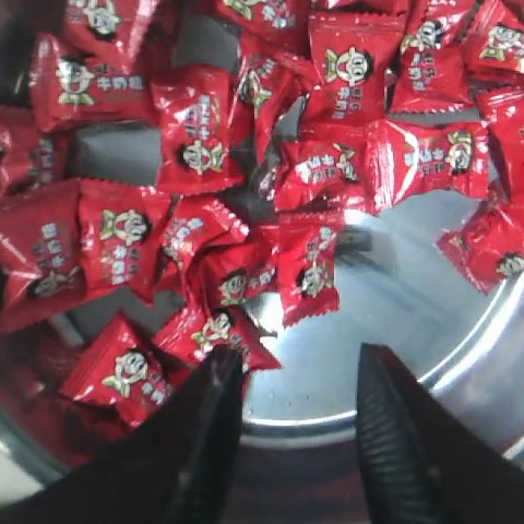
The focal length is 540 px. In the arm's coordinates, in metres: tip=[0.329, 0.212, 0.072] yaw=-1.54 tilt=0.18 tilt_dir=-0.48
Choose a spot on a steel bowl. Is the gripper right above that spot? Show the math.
Steel bowl: pixel (510, 357)
Spot straight below the gripper: (284, 292)
Offset right in the picture ≈ 0.085 m
Offset up in the picture ≈ -0.027 m
Picture right, in the arm's axes = (cos(yaw), sin(yaw)) = (cos(-1.54), sin(-1.54)) = (0.031, -1.000)
Picture up, in the arm's axes = (-sin(yaw), cos(yaw)) = (1.000, 0.031)
Move = offset right * picture right + offset up * picture up = 0.085 * (0.031, -1.000) + (-0.027) * (1.000, 0.031) = (-0.024, -0.086) m
New position = tip + move = (0.329, 0.212) + (-0.024, -0.086) = (0.305, 0.126) m
Length of the move = sqrt((-0.024)^2 + (-0.086)^2) = 0.089 m
Lined up (within 0.02 m)? 0.089 >= 0.02, so no
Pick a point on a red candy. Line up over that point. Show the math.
Red candy: pixel (35, 157)
Spot straight below the gripper: (284, 292)
Offset right in the picture ≈ -0.079 m
Offset up in the picture ≈ 0.044 m
Picture right, in the arm's axes = (cos(yaw), sin(yaw)) = (cos(-1.54), sin(-1.54)) = (0.031, -1.000)
Picture up, in the arm's axes = (-sin(yaw), cos(yaw)) = (1.000, 0.031)
Move = offset right * picture right + offset up * picture up = -0.079 * (0.031, -1.000) + 0.044 * (1.000, 0.031) = (0.042, 0.080) m
New position = tip + move = (0.329, 0.212) + (0.042, 0.080) = (0.371, 0.292) m
Length of the move = sqrt(0.042^2 + 0.080^2) = 0.090 m
Lined up before the move (within 0.02 m)? 0.090 >= 0.02, so no
